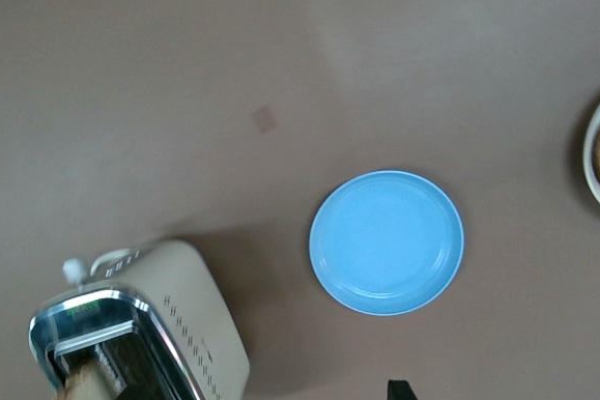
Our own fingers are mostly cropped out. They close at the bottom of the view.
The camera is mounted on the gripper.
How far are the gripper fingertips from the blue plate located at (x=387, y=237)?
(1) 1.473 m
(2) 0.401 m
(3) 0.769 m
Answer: 2
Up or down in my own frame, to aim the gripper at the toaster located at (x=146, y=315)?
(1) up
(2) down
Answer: 2
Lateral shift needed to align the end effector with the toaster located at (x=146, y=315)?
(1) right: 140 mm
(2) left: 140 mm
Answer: 2
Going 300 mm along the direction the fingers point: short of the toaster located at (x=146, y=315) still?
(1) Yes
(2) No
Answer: 2
